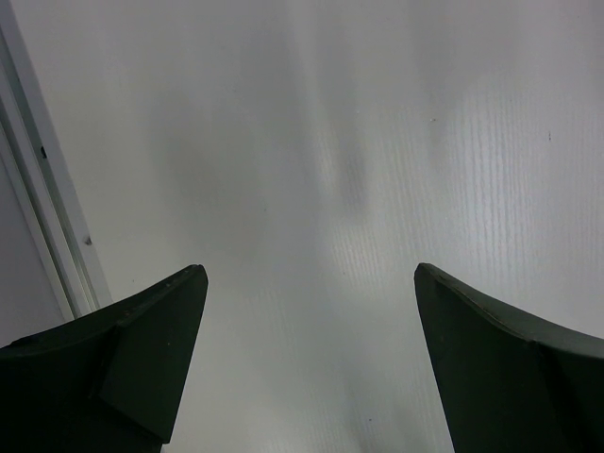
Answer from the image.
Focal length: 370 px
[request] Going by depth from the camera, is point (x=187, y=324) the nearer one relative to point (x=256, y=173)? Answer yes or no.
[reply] yes
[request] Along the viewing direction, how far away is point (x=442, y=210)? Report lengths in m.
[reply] 0.276 m
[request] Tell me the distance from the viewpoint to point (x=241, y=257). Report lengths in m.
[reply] 0.282 m
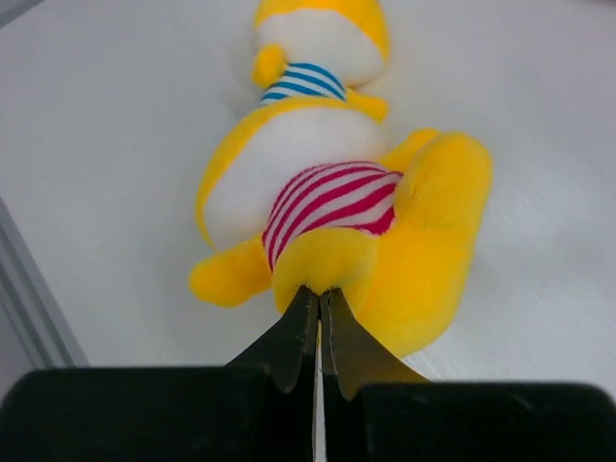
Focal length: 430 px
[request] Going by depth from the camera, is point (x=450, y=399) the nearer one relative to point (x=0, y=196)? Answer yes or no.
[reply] yes
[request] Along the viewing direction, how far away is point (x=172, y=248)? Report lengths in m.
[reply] 0.415 m
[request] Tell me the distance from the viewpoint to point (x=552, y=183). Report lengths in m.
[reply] 0.391 m
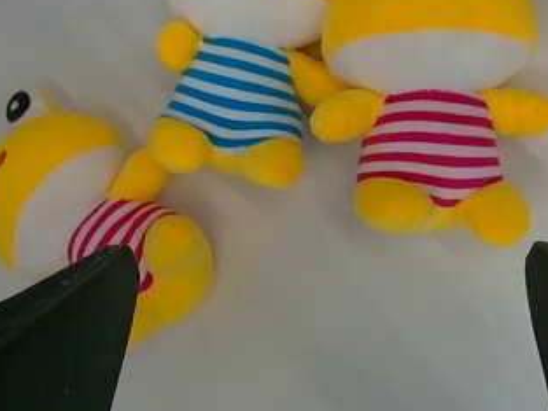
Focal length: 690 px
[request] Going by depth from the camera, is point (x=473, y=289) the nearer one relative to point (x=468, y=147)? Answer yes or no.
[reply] no
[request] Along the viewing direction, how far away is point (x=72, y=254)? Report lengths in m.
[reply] 0.466 m
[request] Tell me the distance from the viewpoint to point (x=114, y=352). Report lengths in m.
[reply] 0.140 m
